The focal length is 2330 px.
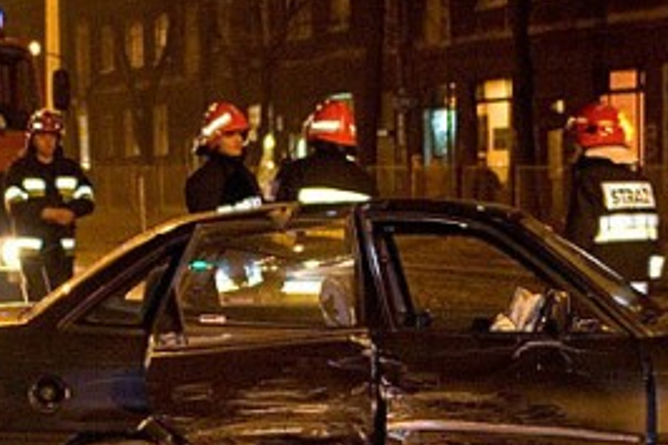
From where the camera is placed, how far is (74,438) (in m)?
8.90

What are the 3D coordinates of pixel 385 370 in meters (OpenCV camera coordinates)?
(0.19, 0.55, 8.68)

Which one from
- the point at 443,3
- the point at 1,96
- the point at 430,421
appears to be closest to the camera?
the point at 430,421

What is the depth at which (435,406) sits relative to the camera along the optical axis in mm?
8673

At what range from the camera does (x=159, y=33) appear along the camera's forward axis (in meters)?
71.9

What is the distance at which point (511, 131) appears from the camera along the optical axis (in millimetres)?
55193

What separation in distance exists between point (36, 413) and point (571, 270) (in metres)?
2.13

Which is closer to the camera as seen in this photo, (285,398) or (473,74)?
(285,398)

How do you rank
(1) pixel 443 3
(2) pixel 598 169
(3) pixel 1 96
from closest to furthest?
(2) pixel 598 169, (3) pixel 1 96, (1) pixel 443 3

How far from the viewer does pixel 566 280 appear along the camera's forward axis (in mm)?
8864

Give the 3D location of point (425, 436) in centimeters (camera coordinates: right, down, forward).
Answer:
(34, 80, 867)

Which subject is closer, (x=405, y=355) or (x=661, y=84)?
(x=405, y=355)

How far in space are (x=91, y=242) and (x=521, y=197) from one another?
8465 millimetres

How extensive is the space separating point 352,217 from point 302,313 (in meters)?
0.42

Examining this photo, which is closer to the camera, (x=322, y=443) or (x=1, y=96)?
(x=322, y=443)

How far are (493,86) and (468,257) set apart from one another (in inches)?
1615

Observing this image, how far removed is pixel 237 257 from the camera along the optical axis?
906 cm

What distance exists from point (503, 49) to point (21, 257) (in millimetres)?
39324

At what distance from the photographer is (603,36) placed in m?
50.8

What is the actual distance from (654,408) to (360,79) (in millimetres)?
52535

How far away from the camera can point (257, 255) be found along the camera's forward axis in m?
9.04

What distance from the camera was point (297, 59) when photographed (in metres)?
64.4

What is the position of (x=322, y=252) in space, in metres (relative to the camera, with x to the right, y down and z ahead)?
(-0.04, 0.12, 8.92)
